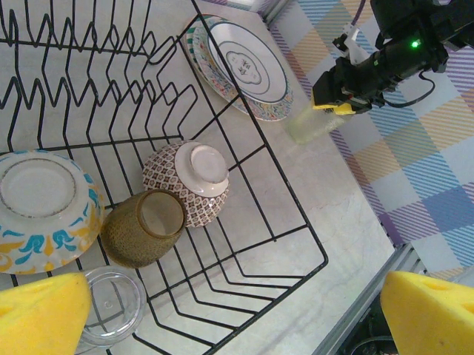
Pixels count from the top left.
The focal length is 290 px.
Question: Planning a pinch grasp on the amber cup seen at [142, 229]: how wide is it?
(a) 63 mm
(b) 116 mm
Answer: (a) 63 mm

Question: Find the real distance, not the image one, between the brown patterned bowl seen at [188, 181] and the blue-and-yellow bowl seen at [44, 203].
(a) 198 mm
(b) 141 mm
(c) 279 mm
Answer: (b) 141 mm

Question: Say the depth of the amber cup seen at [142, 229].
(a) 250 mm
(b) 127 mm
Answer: (a) 250 mm

